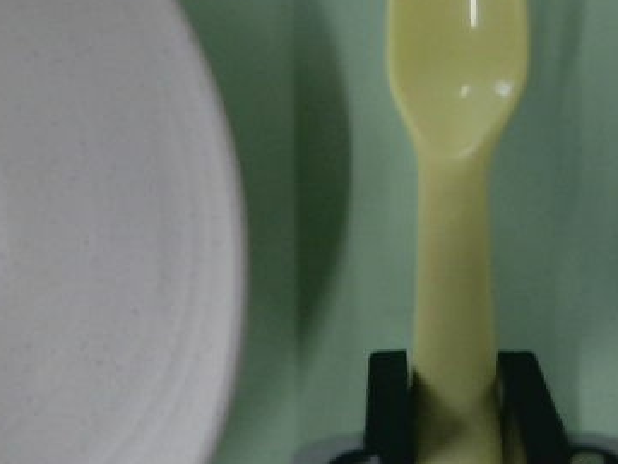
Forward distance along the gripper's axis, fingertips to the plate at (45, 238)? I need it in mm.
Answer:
20 millimeters
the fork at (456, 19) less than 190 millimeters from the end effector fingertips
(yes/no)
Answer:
yes
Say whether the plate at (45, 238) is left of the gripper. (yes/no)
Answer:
yes
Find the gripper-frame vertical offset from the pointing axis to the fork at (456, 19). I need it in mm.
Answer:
77 millimeters up
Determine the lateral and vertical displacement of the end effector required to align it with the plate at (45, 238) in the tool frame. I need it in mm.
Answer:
90 millimeters to the left; 28 millimeters up
